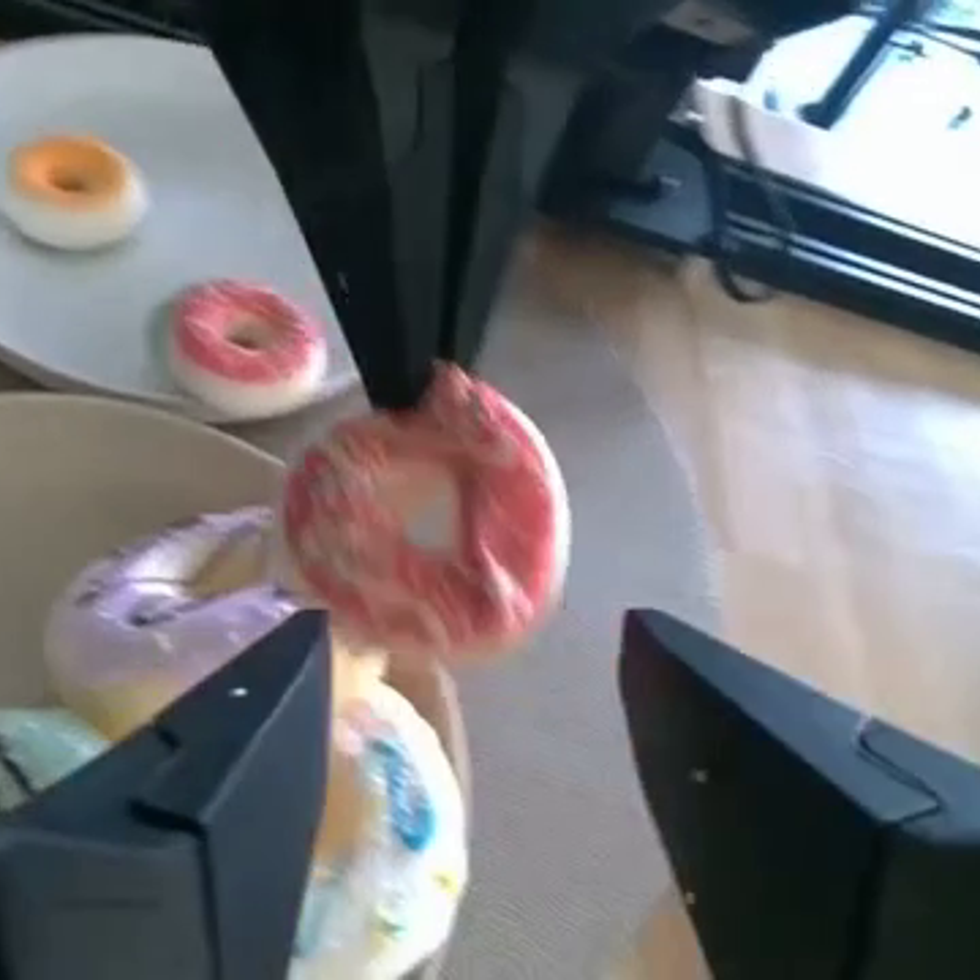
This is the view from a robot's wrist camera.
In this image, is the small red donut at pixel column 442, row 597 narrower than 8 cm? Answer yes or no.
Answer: yes
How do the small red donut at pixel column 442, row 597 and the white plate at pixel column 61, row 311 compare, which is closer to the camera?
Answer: the small red donut
